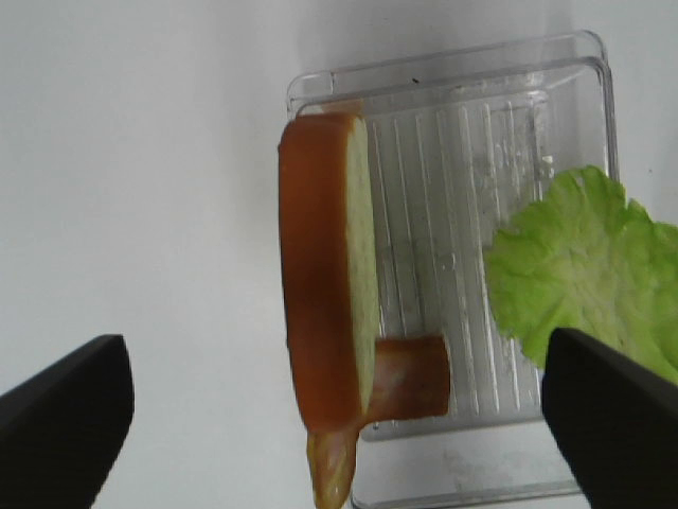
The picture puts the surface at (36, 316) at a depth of 28.6 cm.
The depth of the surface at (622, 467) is 9.4 cm.
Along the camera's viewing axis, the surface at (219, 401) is 29.0 cm out.
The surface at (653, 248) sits 21.0 cm from the camera.
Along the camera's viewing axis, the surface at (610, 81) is 26.4 cm out.
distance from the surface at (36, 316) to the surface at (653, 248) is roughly 30.1 cm
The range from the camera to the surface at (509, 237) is 26.7 cm.
